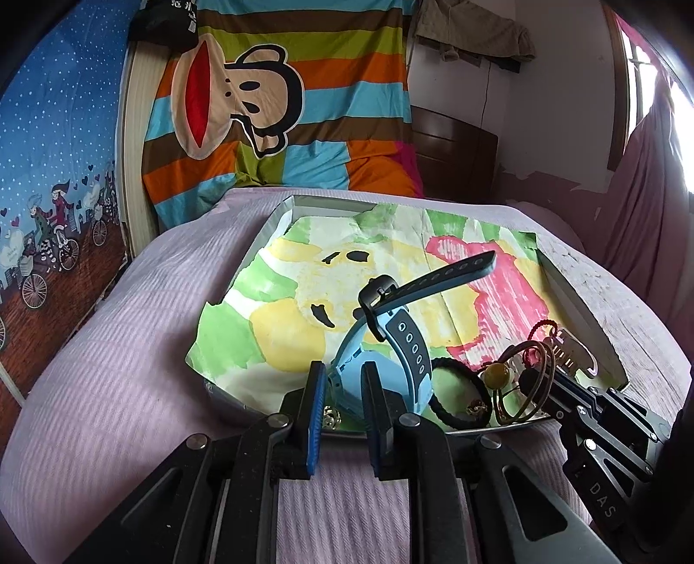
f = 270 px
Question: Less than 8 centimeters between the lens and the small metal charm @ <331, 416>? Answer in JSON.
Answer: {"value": false}

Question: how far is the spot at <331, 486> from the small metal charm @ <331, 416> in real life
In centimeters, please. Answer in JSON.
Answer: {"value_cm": 3.8}

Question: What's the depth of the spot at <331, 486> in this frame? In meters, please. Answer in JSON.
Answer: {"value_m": 0.100}

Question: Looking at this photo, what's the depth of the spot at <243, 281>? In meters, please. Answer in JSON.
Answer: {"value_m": 0.170}

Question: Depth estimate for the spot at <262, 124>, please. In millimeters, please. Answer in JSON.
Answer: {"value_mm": 1003}

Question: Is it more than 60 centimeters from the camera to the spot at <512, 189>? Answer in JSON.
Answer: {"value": true}

